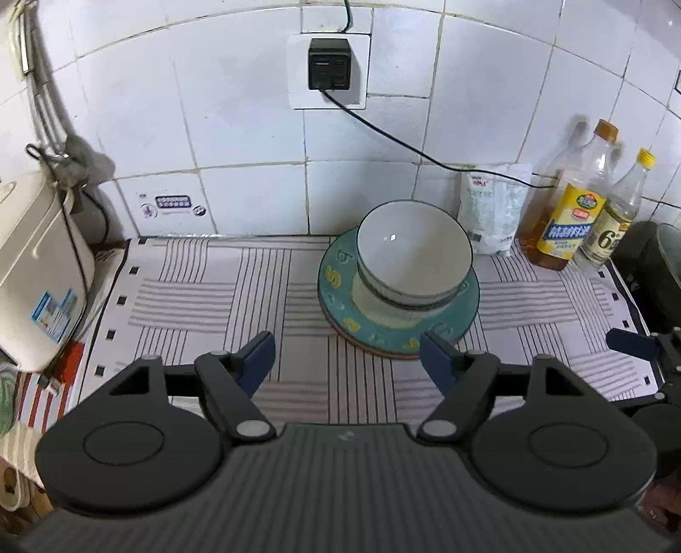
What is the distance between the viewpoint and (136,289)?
0.416 metres

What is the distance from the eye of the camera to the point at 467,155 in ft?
1.348

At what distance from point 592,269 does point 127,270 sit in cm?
82.1

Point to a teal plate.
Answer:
(336,281)

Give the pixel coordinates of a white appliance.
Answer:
[38, 272]

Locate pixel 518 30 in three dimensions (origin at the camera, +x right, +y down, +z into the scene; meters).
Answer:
(0.213, -0.286, 0.264)

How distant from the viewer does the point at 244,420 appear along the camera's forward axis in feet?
0.207

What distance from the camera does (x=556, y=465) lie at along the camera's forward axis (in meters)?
0.042

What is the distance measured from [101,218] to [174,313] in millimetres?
245

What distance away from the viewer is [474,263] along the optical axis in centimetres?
48.1

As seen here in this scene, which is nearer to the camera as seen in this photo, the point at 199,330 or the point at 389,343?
the point at 389,343

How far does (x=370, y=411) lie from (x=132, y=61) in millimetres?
512

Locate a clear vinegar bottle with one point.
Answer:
[609, 230]

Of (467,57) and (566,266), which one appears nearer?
(467,57)

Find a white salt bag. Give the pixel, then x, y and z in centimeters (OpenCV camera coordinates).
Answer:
[492, 211], at (21.5, -7.8, 42.2)

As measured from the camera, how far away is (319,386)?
1.142 feet

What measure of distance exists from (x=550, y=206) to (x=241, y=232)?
1.672 feet

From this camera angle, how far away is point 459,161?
16.56 inches

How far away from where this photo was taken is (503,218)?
16.76 inches

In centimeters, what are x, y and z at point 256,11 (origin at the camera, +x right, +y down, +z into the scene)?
(-9.4, -27.6, 25.6)

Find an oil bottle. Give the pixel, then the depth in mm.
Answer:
[568, 221], 401 mm

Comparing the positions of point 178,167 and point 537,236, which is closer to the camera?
point 178,167
